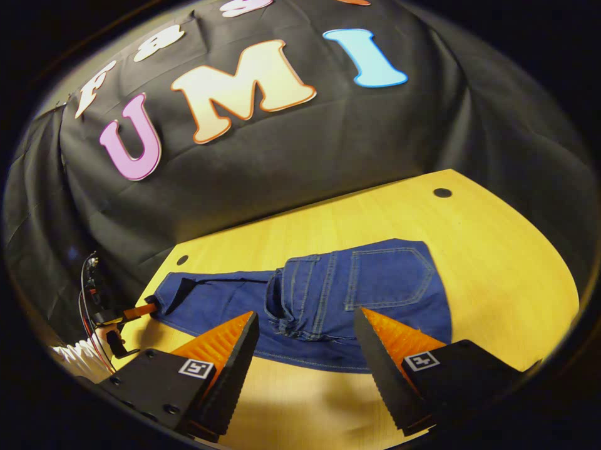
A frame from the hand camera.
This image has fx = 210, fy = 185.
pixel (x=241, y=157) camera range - 49.5 cm
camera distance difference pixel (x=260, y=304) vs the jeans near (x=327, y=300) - 6.0 cm
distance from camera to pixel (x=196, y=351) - 7.9 cm
